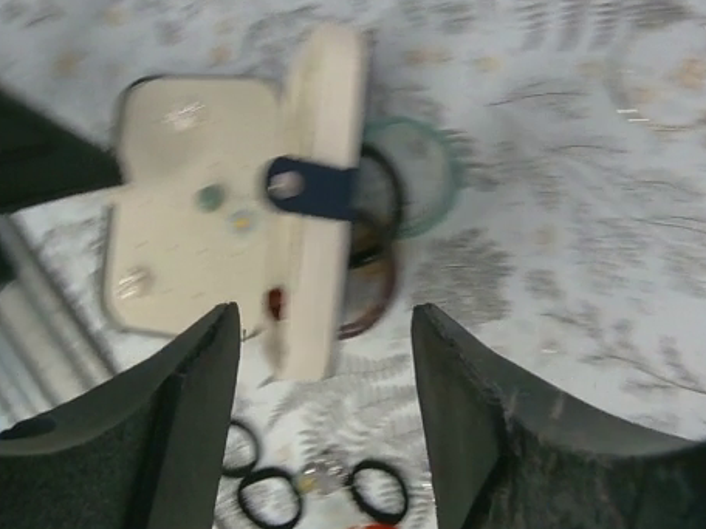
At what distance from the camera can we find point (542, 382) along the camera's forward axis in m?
0.096

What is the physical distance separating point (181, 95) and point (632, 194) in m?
0.267

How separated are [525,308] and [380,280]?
0.279 feet

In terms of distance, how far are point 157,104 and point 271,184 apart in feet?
0.573

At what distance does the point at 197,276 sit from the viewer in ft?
1.155

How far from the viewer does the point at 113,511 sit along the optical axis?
2.49 inches

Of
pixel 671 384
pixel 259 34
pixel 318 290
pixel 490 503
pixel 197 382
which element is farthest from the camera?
pixel 259 34

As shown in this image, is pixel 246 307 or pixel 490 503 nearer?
pixel 490 503

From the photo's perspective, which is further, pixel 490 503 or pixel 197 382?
pixel 197 382

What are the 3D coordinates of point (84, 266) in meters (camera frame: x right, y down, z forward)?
(-0.183, 0.002, 0.405)

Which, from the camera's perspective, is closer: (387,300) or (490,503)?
(490,503)

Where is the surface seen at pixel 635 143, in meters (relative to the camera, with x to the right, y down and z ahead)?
(0.158, -0.068, 0.341)

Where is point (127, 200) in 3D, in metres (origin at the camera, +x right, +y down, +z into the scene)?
(-0.137, -0.039, 0.363)

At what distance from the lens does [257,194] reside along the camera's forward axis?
346mm

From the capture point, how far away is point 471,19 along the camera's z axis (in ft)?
1.181

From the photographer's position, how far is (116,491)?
0.208 ft

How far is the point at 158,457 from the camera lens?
0.078 m

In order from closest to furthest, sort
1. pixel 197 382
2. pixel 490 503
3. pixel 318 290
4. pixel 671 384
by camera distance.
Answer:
pixel 490 503
pixel 197 382
pixel 318 290
pixel 671 384

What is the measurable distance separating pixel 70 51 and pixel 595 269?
1.226 ft

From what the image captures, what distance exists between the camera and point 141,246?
360 mm

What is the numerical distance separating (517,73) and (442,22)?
0.183ft

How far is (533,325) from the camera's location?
35.0 centimetres

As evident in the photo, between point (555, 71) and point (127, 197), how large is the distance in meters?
0.264
